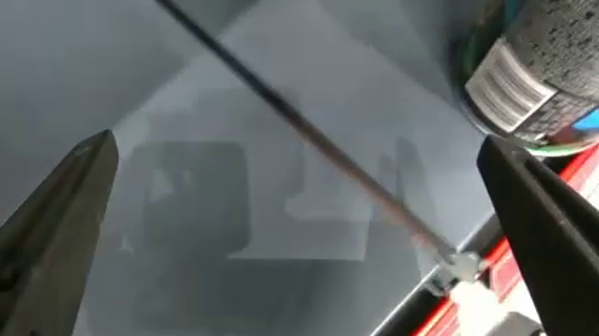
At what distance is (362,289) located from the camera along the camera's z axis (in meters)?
0.176

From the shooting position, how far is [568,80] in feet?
0.474

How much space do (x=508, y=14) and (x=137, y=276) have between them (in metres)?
0.158

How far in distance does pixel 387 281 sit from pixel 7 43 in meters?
0.199

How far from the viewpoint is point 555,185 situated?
0.355 feet

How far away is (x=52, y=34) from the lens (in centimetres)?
21.2

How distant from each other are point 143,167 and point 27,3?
10.6 centimetres

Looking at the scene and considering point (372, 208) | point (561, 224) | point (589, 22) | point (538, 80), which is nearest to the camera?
point (561, 224)

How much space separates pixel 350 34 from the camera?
0.692 feet

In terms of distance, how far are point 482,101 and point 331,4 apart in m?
0.080

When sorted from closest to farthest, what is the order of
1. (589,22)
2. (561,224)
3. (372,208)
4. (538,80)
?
(561,224) → (589,22) → (538,80) → (372,208)

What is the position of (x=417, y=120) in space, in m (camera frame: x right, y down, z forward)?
(0.048, -0.019, 0.197)

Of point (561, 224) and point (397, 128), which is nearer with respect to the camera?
point (561, 224)

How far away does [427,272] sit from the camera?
178mm

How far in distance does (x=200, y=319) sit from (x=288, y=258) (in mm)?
40

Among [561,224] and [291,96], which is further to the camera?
[291,96]

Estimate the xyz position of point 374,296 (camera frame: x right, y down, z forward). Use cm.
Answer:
(2.7, 4.8, 17.5)

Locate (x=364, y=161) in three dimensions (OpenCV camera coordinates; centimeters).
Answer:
(2.6, -0.2, 19.2)

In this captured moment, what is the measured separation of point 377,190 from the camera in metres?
0.188

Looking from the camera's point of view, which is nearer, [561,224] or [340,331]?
[561,224]

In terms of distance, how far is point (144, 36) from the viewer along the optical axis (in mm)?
212

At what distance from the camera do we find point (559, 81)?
147 millimetres

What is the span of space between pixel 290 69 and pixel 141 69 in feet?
0.218
